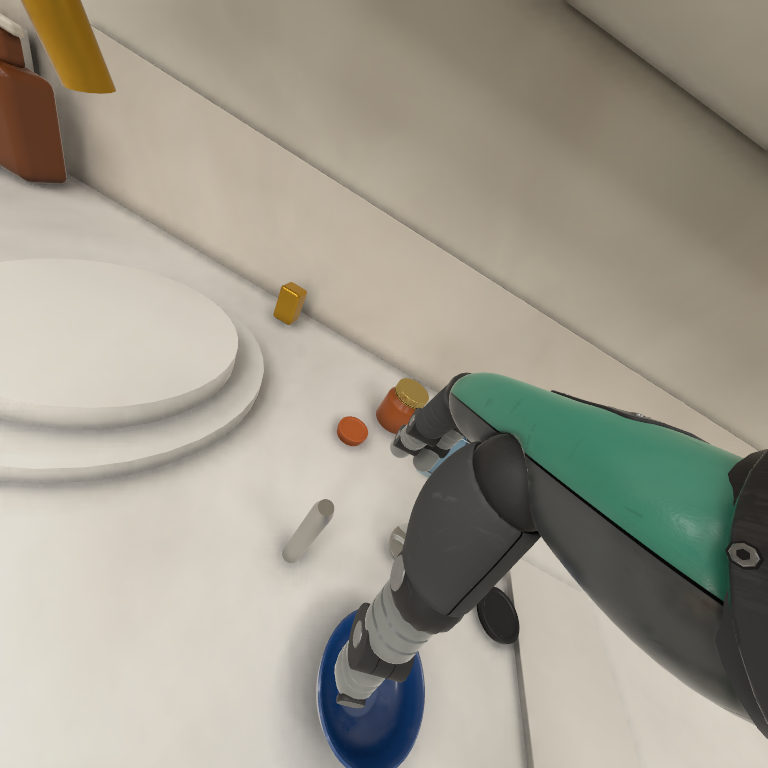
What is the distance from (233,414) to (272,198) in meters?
0.521

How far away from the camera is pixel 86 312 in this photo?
0.401 meters

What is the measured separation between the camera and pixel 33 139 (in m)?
0.609

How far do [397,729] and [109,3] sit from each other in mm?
1231

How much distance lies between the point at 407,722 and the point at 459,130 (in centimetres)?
84.9

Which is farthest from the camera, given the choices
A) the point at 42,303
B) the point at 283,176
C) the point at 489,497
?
the point at 283,176

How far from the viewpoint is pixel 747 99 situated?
400 mm

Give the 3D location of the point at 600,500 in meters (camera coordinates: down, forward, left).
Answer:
(0.025, 0.062, -0.047)

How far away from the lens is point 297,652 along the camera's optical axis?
0.309 meters

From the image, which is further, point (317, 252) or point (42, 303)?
point (317, 252)

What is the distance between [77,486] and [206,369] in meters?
0.189

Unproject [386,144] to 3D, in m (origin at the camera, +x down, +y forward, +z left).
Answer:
(-0.473, 0.571, -0.005)

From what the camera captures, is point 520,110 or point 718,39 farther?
point 520,110

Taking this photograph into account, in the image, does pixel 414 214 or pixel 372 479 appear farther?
pixel 414 214

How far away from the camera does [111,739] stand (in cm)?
22.5

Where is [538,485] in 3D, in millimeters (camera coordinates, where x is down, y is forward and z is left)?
(27, 77, -41)

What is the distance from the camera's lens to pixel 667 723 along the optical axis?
446 millimetres

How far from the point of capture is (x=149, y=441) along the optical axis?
360 mm

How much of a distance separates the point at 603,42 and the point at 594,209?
0.229 metres

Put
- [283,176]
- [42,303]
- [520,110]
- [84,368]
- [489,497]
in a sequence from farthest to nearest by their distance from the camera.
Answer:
[283,176]
[520,110]
[42,303]
[84,368]
[489,497]

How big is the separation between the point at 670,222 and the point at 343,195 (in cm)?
63.4

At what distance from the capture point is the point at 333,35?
0.508 m

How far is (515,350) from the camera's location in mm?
715
